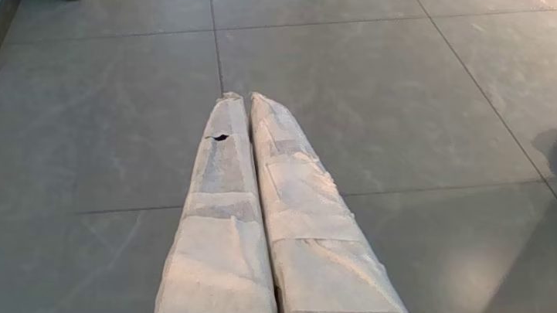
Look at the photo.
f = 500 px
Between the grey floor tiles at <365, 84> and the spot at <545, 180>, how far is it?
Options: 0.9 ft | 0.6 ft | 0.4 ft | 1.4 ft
1.4 ft
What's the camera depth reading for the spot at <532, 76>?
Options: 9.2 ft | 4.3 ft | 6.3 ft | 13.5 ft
4.3 ft
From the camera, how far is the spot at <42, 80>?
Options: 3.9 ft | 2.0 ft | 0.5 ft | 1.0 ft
3.9 ft
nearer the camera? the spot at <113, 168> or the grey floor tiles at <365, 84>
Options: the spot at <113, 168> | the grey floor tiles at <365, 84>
the spot at <113, 168>
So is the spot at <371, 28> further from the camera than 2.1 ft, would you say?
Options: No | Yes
Yes
